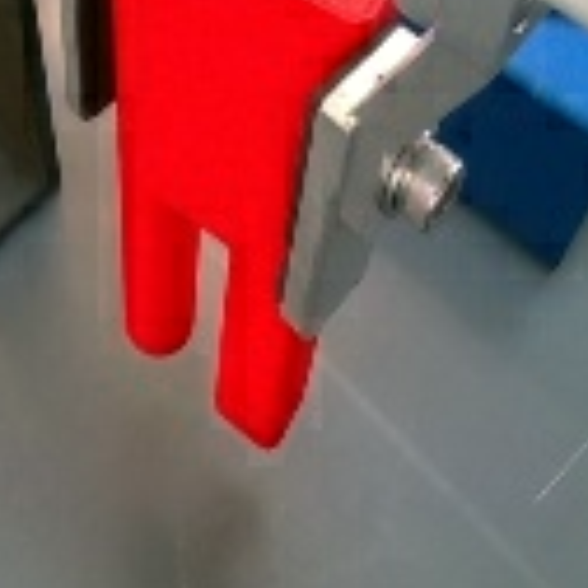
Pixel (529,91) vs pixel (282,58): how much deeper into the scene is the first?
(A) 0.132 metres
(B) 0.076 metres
(A)
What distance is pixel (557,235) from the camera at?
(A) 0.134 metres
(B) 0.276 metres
(B)
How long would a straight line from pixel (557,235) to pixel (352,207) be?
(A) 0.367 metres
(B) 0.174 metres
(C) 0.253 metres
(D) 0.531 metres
(B)
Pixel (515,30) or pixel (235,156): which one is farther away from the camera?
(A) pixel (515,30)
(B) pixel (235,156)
(B)
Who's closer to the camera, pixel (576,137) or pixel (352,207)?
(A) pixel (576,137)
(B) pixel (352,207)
(B)
